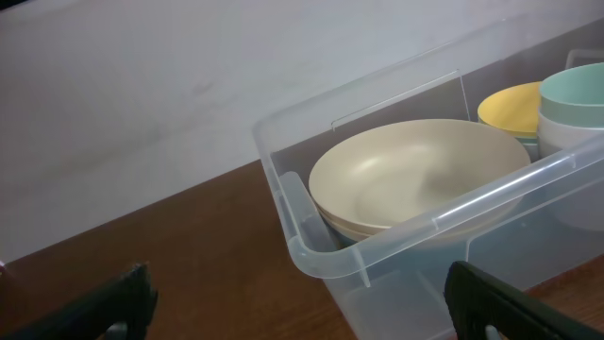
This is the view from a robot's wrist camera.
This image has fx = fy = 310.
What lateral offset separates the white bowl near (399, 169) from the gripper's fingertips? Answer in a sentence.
The lateral offset of the white bowl near (399, 169) from the gripper fingertips is 12.0 cm to the right.
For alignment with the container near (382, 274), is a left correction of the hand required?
No.
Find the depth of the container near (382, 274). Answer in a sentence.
Relative to the camera, the container near (382, 274) sits at a depth of 19.0 cm.
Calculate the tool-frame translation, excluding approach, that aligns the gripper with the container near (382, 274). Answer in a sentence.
The alignment correction needed for the container near (382, 274) in the gripper frame is 5.0 cm to the right and 6.9 cm down.
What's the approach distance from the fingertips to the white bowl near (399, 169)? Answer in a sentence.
The white bowl near (399, 169) lies ahead of the gripper tips, along the gripper axis, by 27.2 cm.
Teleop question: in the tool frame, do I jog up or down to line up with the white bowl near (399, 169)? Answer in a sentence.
In the end effector's frame, the vertical direction toward the white bowl near (399, 169) is down.
